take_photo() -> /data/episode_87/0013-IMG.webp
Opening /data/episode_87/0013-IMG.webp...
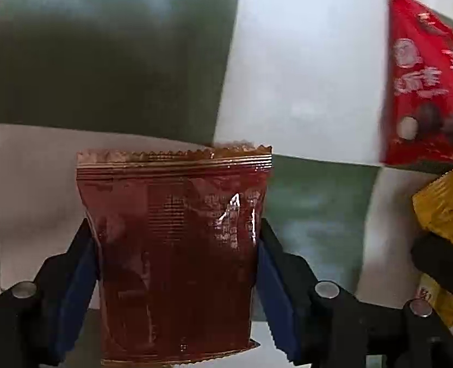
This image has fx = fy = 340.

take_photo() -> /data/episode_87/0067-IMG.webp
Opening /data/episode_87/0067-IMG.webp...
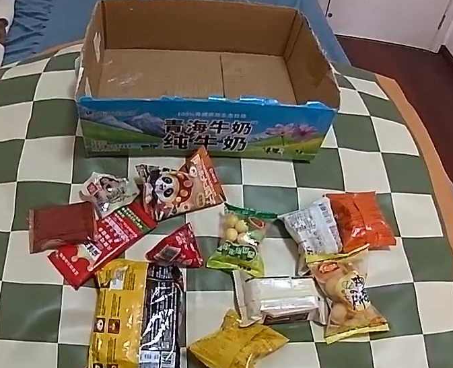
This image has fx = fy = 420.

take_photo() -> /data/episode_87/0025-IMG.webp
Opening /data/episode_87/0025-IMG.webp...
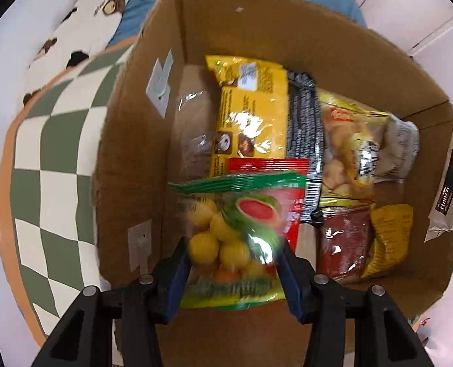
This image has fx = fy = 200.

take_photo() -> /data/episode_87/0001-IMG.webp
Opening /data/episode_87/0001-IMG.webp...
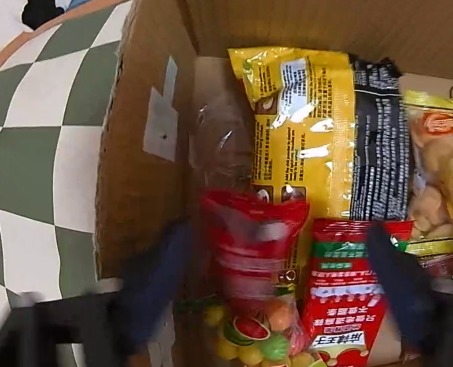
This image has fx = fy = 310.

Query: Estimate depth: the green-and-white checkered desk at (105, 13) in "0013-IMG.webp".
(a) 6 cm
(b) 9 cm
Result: b
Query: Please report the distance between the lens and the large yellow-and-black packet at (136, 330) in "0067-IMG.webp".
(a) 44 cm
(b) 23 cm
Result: a
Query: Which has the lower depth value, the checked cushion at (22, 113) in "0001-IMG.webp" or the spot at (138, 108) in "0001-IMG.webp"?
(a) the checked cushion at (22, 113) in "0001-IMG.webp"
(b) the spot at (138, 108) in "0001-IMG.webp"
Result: b
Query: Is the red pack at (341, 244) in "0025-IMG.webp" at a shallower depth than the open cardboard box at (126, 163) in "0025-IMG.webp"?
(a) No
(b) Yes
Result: a
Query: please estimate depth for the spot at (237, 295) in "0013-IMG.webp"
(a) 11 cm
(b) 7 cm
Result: a
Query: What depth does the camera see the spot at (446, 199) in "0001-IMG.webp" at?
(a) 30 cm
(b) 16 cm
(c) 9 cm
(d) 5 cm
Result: b
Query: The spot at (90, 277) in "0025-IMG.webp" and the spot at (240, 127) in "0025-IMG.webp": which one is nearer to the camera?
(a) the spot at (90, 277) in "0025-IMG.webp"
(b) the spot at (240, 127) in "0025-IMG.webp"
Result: b
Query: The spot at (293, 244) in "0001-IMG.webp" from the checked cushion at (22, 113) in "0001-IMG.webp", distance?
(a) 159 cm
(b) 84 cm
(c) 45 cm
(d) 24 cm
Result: d
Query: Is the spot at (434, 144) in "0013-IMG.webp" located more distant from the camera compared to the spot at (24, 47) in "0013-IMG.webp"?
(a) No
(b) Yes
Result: b
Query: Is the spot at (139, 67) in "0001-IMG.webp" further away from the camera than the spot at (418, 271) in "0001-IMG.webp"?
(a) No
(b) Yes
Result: b
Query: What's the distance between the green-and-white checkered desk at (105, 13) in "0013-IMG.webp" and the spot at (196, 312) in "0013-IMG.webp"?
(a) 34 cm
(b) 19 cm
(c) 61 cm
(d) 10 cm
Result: d
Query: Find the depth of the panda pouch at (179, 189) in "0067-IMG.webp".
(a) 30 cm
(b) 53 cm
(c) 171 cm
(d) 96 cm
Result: b
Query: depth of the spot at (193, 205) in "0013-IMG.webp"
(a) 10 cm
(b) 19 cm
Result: a
